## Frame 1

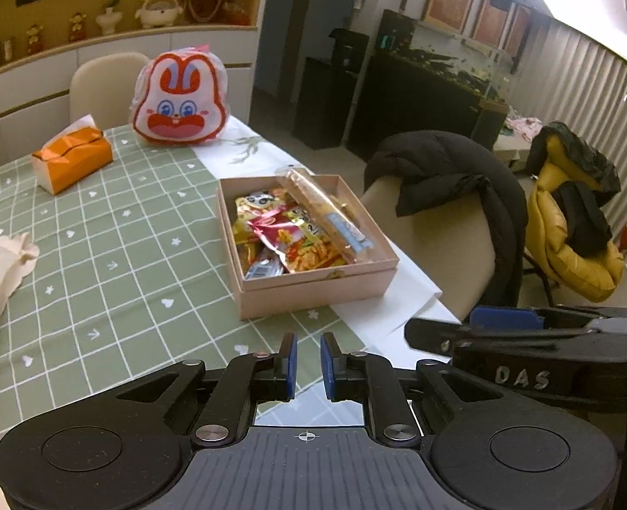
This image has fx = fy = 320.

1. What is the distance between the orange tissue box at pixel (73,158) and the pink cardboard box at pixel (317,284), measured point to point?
My estimate is 50.3 cm.
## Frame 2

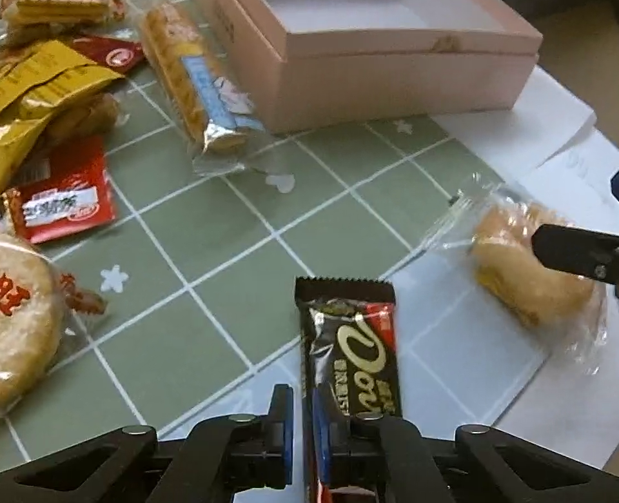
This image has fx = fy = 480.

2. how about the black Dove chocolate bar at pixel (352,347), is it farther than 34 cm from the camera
no
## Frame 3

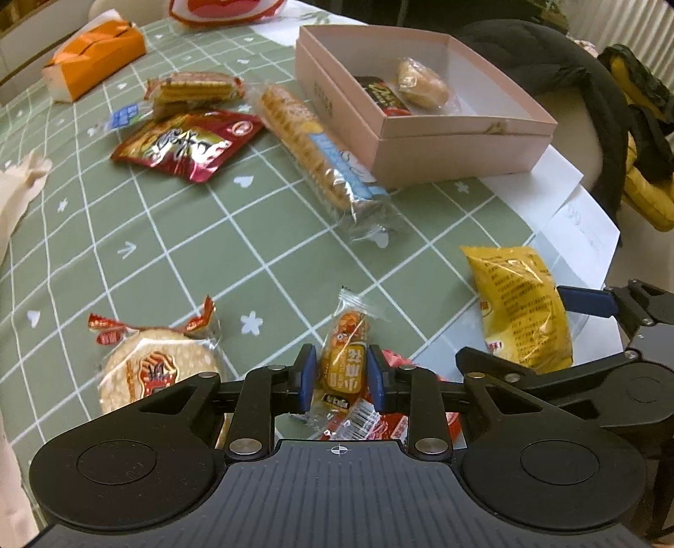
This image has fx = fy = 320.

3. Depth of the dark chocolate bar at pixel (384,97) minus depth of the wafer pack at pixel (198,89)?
It's 4.0 cm farther away.
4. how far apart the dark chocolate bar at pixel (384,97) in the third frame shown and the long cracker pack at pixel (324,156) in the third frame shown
roughly 15.0 cm
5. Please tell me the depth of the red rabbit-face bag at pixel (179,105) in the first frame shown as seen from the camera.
Depth: 56.0 cm.
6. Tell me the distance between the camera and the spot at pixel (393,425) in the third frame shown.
About 14.1 cm from the camera.
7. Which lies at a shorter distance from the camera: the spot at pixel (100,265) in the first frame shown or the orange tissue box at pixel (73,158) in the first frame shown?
the spot at pixel (100,265) in the first frame shown
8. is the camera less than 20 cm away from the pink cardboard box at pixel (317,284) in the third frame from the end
no
